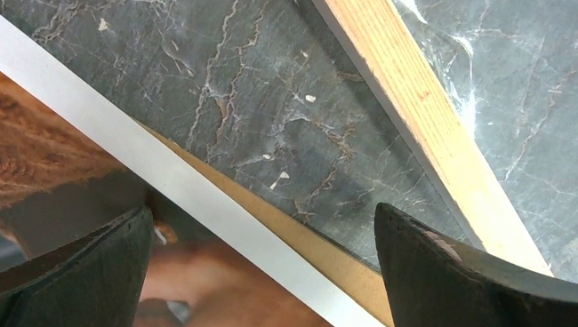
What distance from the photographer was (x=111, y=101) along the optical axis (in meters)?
0.136

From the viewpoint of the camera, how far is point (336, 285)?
168 mm

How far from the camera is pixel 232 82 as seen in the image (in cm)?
13.8

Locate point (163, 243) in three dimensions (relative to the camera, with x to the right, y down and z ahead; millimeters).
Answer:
(-52, 33, 154)

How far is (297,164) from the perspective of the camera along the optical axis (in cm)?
15.0

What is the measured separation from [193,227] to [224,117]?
47 millimetres

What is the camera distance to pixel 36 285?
7.3cm

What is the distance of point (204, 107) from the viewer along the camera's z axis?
0.140 metres

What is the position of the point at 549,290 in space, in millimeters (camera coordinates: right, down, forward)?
(47, 23, 72)

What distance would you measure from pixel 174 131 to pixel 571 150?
0.507ft

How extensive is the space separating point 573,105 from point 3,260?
23.4 cm

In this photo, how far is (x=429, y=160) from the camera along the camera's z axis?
132 millimetres

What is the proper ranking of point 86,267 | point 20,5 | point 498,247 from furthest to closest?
point 498,247 → point 20,5 → point 86,267

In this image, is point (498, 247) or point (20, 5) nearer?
point (20, 5)

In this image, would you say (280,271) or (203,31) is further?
(280,271)

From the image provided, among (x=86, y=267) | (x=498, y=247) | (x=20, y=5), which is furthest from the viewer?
(x=498, y=247)

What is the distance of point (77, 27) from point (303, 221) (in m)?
0.110

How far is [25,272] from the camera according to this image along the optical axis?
82 millimetres

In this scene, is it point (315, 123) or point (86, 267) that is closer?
point (86, 267)

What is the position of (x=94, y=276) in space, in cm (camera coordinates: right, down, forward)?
(-5.0, 2.9, 9.5)

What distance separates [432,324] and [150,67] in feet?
0.391

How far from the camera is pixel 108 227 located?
0.370 ft

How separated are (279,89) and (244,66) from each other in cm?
1.5
